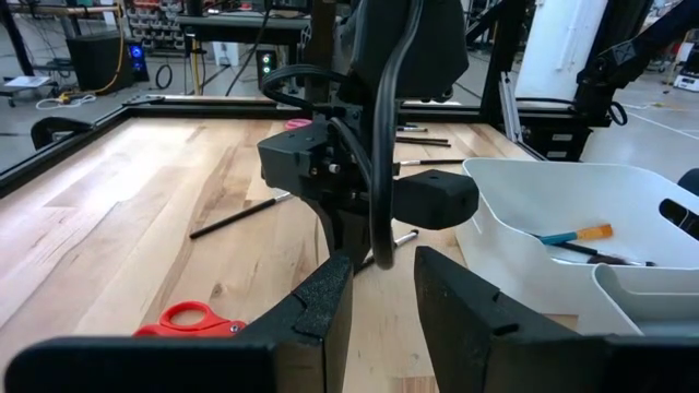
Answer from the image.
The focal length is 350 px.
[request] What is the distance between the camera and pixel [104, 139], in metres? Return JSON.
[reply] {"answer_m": 0.57}
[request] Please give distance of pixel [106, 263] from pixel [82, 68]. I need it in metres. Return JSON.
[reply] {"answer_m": 4.04}
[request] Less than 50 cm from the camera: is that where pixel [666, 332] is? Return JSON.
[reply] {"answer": true}
